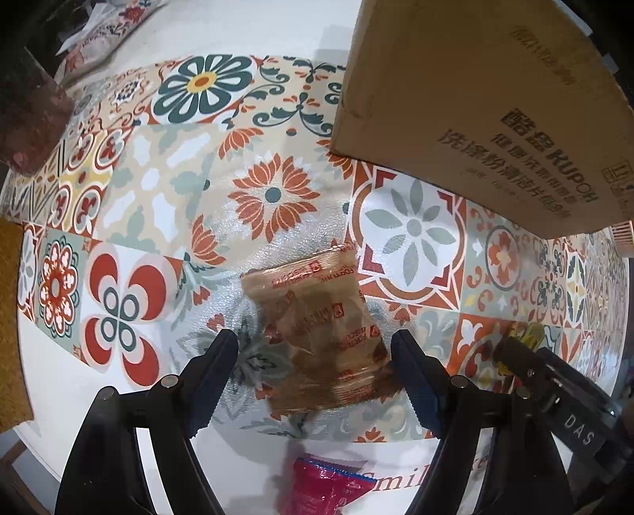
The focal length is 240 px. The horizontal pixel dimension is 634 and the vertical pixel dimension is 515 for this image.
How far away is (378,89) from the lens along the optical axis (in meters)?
0.082

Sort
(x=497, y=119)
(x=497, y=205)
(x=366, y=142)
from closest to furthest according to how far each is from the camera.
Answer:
(x=497, y=119) → (x=366, y=142) → (x=497, y=205)

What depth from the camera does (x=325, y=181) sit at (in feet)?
0.486

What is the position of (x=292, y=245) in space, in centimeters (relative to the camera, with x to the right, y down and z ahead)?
(-1.3, -1.4, 14.2)

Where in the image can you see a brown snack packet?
(317,329)

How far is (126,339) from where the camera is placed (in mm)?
127

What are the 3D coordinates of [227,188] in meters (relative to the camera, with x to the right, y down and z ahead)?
(-0.055, -0.051, 0.142)

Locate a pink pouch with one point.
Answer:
[329,491]

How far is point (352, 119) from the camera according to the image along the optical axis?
0.352 ft

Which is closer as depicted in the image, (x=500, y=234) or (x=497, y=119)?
(x=497, y=119)

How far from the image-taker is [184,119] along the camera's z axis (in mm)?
144

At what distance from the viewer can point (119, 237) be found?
13.2 cm

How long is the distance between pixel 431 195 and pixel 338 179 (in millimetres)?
68

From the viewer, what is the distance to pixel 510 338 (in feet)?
0.398

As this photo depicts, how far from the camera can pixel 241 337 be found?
0.135 metres

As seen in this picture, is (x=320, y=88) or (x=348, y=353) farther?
(x=320, y=88)

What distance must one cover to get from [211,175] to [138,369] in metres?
0.142

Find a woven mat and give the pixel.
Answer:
(12,329)

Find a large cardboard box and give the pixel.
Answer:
[495, 107]

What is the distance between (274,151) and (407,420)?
208 mm

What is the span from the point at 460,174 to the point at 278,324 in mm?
141
